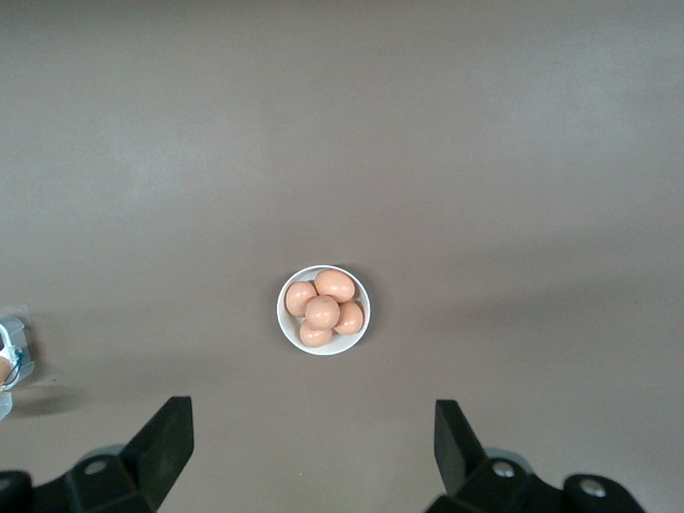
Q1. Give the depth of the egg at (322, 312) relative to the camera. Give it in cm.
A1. ~50.4 cm

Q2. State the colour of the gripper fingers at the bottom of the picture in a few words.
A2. Black

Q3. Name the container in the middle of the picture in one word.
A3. Bowl

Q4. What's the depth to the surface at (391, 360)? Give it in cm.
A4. ~58.5 cm

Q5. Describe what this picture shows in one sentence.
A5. A white bowl holding several brown eggs sits on a plain greyish surface, with two black gripper fingers at the bottom and a partly visible clear and white item at the left edge.

